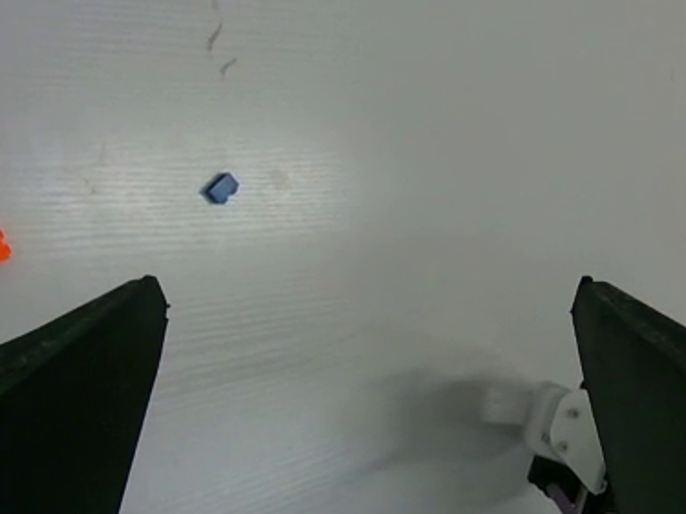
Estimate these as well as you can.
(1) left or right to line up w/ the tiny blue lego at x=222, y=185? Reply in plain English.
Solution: The lateral correction needed for the tiny blue lego at x=222, y=185 is to the left.
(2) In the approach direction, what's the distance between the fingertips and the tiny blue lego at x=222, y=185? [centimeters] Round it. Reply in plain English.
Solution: In the pointing direction, the distance still to close between the jaws and the tiny blue lego at x=222, y=185 is 18 centimeters.
